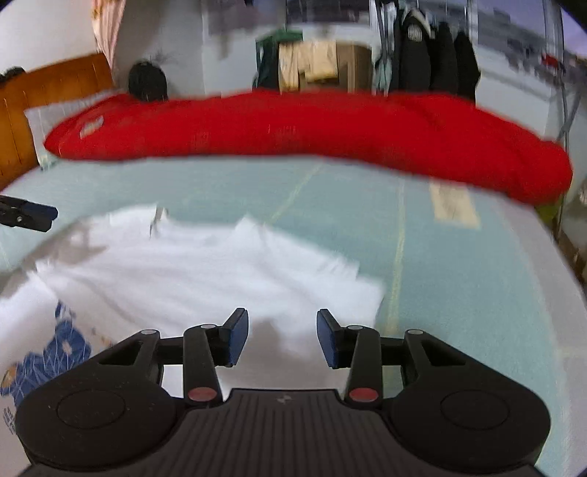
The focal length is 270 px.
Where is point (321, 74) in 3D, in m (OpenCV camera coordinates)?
(0.198, -0.981, 1.253)

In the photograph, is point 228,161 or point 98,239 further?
point 228,161

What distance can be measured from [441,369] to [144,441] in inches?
2.92

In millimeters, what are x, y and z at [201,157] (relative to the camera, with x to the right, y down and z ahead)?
(-179, -208, 542)

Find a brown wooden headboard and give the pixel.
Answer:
[55, 95]

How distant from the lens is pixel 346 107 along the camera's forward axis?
18.02 inches

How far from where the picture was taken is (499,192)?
38.2cm

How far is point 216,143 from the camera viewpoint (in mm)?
503

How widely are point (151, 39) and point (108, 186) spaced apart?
1.808 meters

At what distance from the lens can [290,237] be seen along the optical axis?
0.997 ft

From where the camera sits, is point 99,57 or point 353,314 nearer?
point 353,314

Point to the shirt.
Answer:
(55, 349)

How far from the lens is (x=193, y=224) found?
337mm

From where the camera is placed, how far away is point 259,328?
0.197 m

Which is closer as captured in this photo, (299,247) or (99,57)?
(299,247)

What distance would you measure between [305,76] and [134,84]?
112.8 cm

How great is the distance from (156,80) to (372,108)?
5.677 ft

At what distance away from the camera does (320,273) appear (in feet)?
0.787

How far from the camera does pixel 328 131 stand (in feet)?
1.448
